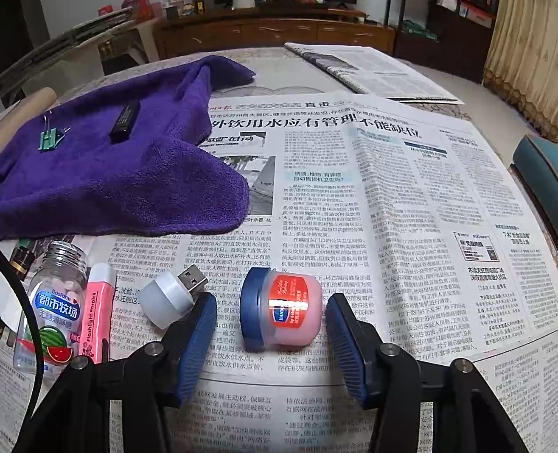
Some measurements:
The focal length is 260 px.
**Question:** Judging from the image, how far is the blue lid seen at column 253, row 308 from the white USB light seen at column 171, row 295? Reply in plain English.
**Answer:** That's roughly 3.8 cm.

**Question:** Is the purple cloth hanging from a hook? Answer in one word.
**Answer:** No

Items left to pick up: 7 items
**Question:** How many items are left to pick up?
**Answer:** There are 7 items left to pick up.

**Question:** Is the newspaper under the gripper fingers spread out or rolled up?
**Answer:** The newspaper is spread out flat.

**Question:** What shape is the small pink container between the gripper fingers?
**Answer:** A short cylinder

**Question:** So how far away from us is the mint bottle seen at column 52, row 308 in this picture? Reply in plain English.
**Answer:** It's 9.1 cm away.

